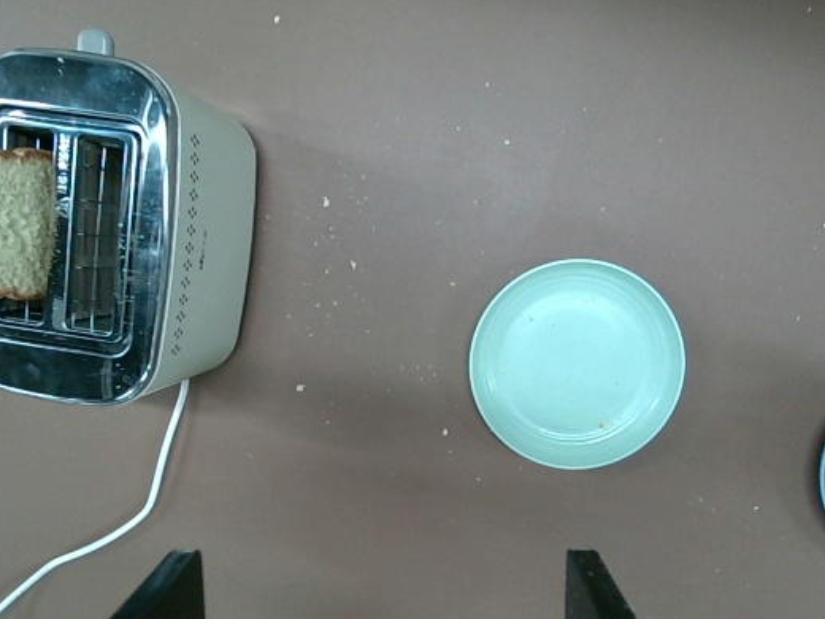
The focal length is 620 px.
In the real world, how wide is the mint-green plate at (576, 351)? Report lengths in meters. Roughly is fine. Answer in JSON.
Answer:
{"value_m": 0.20}
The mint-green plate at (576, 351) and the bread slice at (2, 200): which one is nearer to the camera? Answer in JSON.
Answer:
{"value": "bread slice"}
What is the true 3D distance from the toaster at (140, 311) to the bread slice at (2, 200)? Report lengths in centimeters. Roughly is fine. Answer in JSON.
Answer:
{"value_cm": 11}
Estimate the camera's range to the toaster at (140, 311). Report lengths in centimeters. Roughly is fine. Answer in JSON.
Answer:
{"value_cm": 43}
